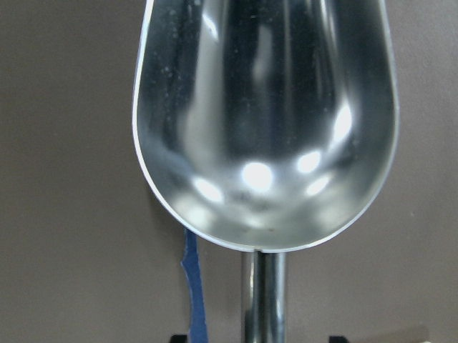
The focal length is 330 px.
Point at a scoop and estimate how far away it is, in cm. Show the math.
Pixel: (266, 101)
Opposite edges: (142, 171), (388, 171)
Size in pixels = 388 - 142 = 246 px
Real size: about 10.3 cm
Distance from the camera = focal length * real size / size in pixels = 330 * 10.3 / 246 = 13.8 cm
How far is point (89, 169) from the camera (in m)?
0.16
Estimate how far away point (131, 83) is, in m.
0.15
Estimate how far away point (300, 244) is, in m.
0.13
